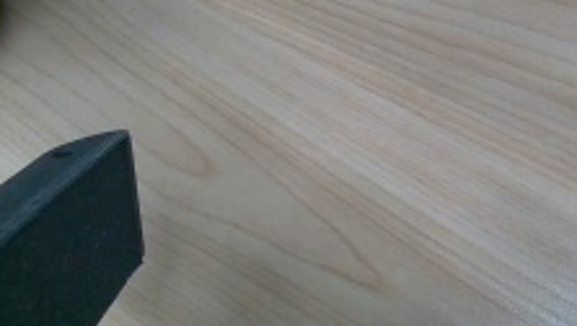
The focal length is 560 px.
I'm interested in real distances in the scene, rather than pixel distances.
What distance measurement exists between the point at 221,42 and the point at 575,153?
0.241ft

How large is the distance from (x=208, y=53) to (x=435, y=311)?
0.065 metres

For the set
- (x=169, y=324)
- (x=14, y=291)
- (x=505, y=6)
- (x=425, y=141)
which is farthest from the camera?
(x=505, y=6)

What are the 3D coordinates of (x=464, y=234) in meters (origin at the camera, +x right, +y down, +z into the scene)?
(0.029, 0.012, 0.092)

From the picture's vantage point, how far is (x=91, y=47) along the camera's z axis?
0.371 feet

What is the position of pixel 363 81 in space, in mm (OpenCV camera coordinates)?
(15, -16, 111)

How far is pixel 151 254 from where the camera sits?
8.8 centimetres

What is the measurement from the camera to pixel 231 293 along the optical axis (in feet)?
0.280

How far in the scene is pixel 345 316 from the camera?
0.084 metres

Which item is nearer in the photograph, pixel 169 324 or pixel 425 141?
pixel 169 324

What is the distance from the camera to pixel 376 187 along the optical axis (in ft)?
0.318

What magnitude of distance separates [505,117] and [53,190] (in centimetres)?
8.5

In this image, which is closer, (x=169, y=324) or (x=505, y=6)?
(x=169, y=324)

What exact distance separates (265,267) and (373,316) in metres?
0.018

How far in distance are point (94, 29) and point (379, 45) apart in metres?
0.058

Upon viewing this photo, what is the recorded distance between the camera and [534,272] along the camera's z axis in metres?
0.088

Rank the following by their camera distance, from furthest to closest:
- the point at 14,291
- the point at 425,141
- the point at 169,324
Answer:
the point at 425,141 > the point at 169,324 > the point at 14,291

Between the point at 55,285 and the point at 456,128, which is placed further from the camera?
the point at 456,128

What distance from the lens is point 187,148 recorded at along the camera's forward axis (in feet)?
0.328

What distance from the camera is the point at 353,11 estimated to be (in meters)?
0.123

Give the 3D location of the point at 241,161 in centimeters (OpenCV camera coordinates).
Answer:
(-0.8, 0.0, 9.9)

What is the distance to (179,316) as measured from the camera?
8.3 centimetres

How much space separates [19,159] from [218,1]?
0.051 meters
